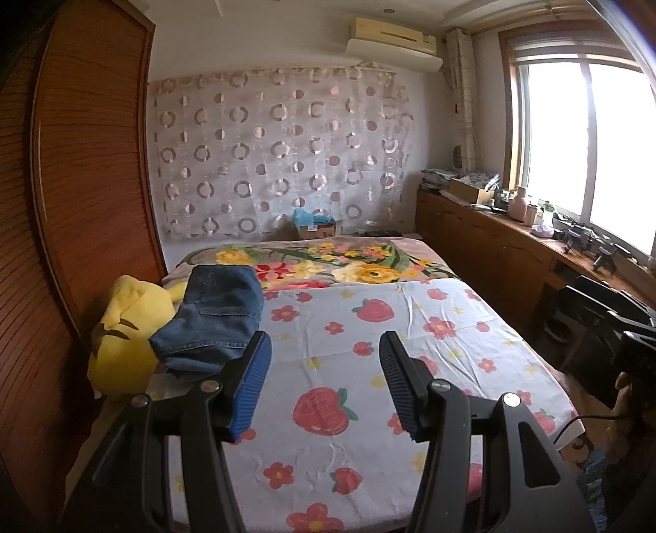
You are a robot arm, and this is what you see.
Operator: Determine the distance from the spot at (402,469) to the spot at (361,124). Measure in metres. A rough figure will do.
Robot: about 2.2 metres
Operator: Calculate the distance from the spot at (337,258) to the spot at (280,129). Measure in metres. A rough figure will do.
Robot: about 1.2 metres
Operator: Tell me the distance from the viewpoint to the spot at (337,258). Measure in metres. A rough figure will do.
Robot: about 1.4 metres
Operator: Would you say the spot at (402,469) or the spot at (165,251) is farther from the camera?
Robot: the spot at (165,251)
